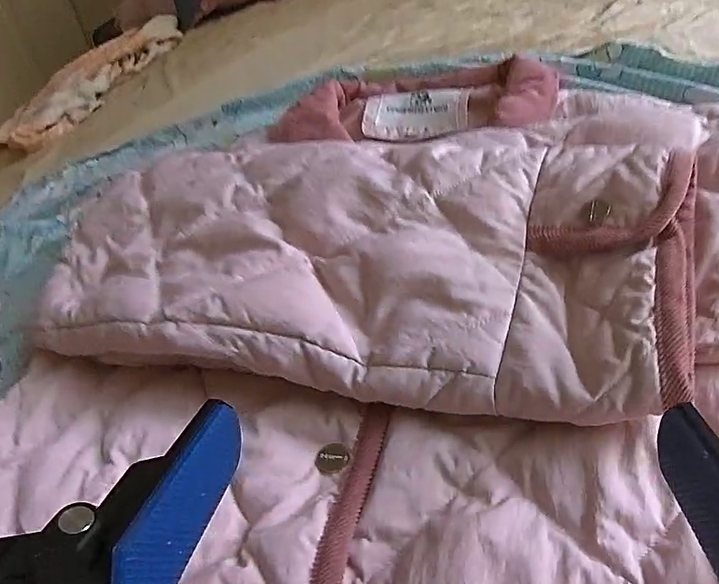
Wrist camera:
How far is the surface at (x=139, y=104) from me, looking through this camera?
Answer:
829 millimeters.
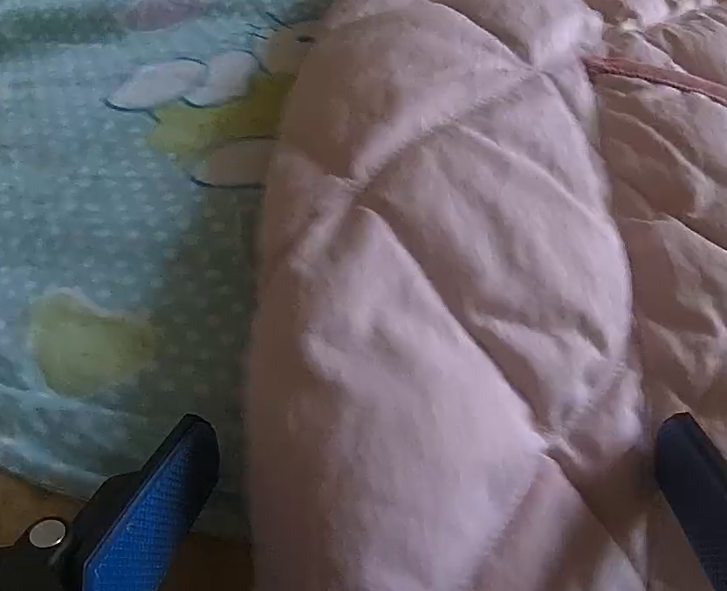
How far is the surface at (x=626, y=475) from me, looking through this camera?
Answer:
98 millimeters.
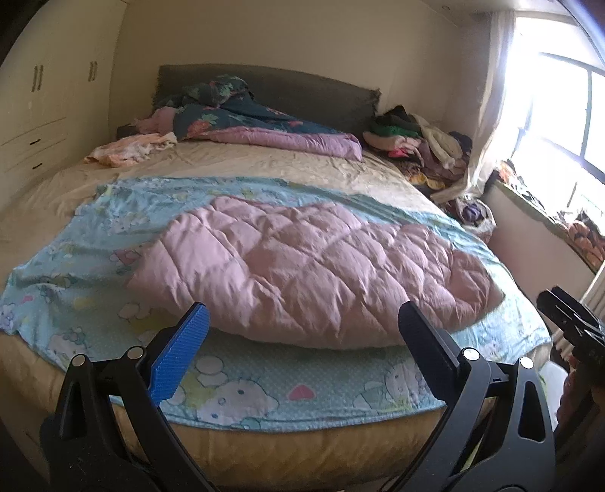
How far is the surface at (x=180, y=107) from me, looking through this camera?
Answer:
1236 millimeters.
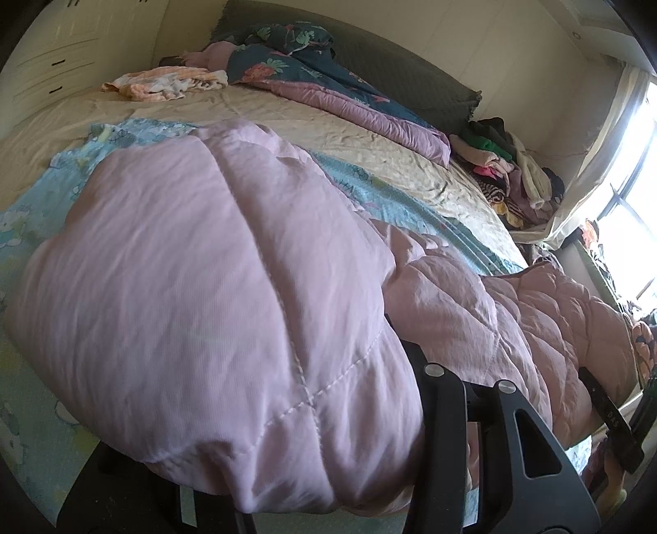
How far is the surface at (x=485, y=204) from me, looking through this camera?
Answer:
993 millimeters.
